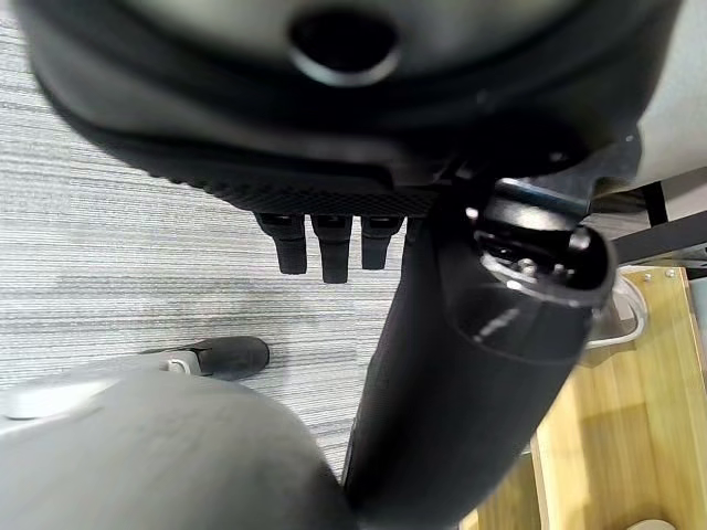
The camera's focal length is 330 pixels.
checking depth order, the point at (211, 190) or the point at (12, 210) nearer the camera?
the point at (211, 190)

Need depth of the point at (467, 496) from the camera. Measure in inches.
~2.4 in

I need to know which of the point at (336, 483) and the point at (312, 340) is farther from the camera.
the point at (312, 340)

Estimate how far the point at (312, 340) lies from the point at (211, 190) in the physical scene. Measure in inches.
~20.6 in

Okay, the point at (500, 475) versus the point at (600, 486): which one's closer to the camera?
the point at (500, 475)

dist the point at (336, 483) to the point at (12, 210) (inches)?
~25.2 in

